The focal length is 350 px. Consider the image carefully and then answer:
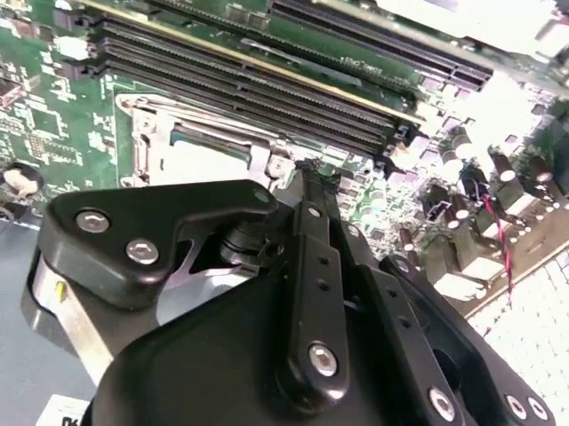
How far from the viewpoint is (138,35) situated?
0.482 ft

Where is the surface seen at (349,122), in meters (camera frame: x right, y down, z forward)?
(0.030, -0.040, 0.160)

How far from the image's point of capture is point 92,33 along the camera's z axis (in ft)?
0.461

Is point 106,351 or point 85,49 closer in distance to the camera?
point 106,351

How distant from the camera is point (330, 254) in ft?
0.314

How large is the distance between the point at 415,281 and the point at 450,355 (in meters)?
0.024

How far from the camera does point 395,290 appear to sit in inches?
3.64

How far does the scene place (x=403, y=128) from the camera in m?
0.148

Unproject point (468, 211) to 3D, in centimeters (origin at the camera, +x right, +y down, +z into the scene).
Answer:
(9.4, 0.0, 17.8)

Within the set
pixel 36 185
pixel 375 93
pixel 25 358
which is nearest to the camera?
pixel 375 93

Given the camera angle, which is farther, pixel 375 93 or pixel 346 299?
pixel 375 93

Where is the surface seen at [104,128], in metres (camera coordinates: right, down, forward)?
(-0.095, -0.044, 0.187)

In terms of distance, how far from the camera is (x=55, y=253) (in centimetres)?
6.9

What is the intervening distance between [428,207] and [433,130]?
50 mm

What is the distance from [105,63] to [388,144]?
0.130 meters

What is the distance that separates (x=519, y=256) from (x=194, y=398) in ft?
0.585

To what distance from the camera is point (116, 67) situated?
156 millimetres

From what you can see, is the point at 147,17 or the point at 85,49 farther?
the point at 85,49

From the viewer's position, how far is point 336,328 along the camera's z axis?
0.231 feet

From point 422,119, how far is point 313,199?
0.049m

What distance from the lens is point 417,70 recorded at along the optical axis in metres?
0.139

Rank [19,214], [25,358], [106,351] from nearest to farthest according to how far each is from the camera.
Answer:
[106,351], [25,358], [19,214]

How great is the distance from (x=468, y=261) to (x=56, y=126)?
232mm
